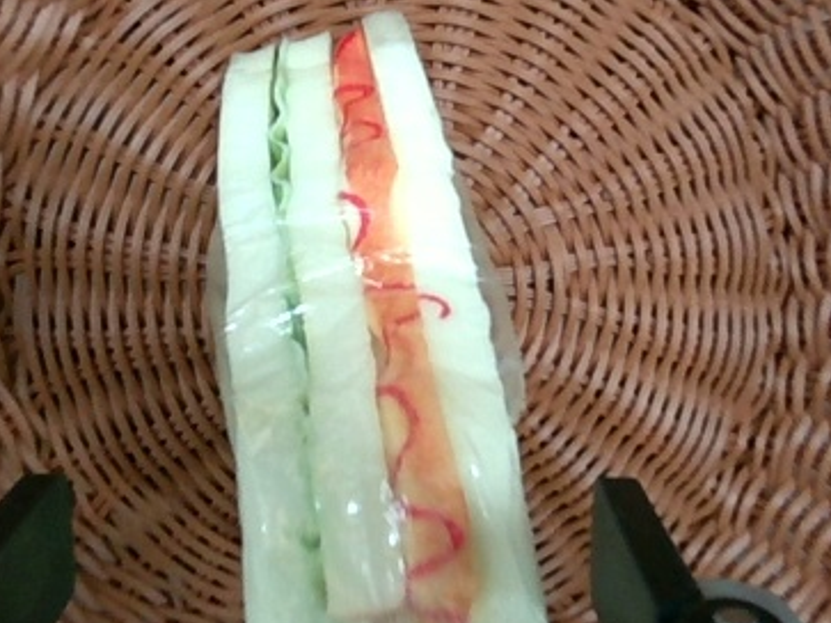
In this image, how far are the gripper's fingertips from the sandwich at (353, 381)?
The fingertips are 0.023 m from the sandwich at (353, 381).
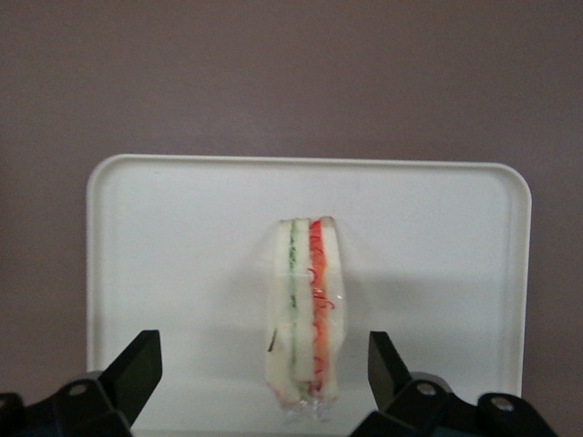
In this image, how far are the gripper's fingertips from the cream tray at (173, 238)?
The fingertips are 0.182 m from the cream tray at (173, 238).
